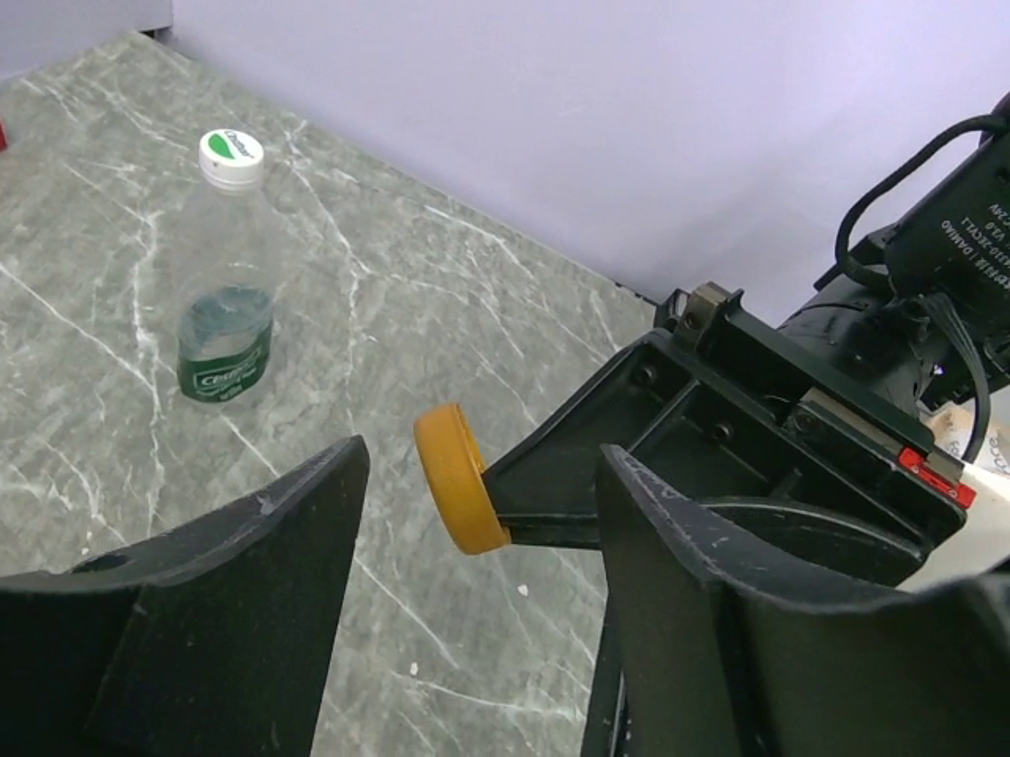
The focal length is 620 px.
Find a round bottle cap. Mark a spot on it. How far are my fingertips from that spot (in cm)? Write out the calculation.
Where the fingertips would meet: at (478, 456), depth ≈ 14.9 cm
Round bottle cap: at (229, 153), depth ≈ 31.9 cm
Ahead = object depth - fingertip depth = 31.9 - 14.9 = 17.0 cm
Right of the fingertips ≈ -13.6 cm
Down from the fingertips ≈ -13.7 cm
Total distance = sqrt(ahead^2 + right^2 + down^2) = sqrt(17.0^2 + (-13.6)^2 + (-13.7)^2) = 25.7 cm
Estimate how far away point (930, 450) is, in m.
0.17
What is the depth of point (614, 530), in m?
0.12
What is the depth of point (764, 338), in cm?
19.0
